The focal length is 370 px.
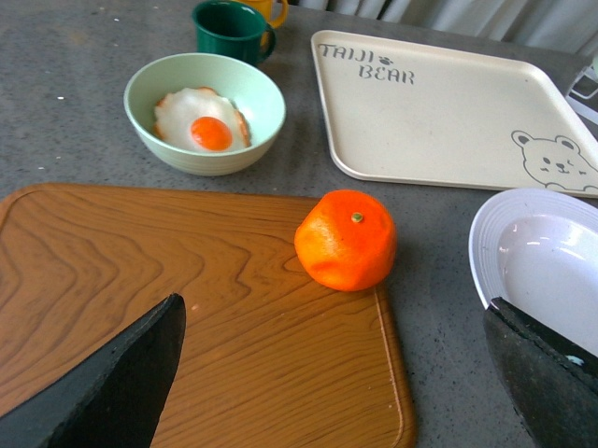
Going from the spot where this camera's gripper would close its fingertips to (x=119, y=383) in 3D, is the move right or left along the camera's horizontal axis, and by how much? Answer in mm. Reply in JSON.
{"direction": "left", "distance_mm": 42}

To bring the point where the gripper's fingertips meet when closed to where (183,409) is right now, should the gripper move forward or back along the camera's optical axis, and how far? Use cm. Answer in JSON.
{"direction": "forward", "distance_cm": 11.7}

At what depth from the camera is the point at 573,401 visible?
71 mm

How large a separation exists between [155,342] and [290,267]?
8.08 inches

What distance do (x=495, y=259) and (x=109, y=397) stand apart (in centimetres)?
31.7

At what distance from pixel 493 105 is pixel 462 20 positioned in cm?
19.1

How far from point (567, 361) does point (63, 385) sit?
9.5 centimetres

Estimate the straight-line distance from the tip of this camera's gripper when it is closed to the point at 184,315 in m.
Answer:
0.040

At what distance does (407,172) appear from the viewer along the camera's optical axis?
389mm

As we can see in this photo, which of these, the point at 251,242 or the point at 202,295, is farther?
the point at 251,242

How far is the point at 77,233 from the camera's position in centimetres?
26.2

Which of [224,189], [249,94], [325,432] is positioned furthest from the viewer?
[249,94]

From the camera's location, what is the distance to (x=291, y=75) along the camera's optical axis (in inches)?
17.50

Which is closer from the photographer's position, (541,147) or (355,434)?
(355,434)

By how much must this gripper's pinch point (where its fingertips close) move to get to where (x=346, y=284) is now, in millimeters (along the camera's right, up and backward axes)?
(24, -16, -153)

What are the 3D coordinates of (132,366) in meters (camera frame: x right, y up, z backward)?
(-0.033, -0.027, -0.074)

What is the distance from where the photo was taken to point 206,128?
0.324m

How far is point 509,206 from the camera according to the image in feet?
1.144

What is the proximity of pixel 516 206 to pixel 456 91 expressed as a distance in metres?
0.220

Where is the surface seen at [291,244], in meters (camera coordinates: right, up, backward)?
(-0.005, -0.012, -0.298)

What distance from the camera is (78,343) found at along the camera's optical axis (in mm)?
225

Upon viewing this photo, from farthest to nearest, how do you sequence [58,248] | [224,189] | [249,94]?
[249,94], [224,189], [58,248]

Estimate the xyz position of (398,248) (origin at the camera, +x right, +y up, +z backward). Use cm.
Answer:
(9.0, -1.7, -33.3)

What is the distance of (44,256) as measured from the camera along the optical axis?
0.814 feet

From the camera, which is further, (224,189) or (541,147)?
(541,147)

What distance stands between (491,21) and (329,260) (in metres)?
0.576

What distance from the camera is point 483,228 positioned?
0.324 metres
